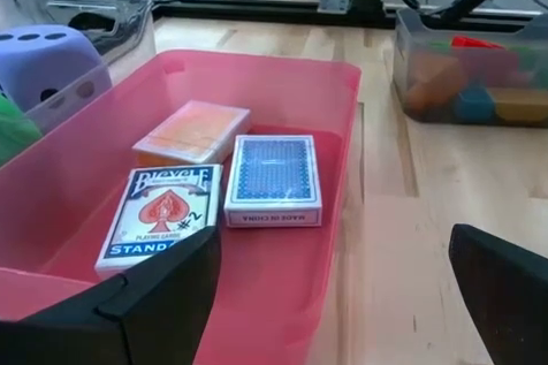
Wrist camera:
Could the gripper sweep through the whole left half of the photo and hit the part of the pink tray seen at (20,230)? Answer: Yes.
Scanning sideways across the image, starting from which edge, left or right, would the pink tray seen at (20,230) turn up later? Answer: Right.
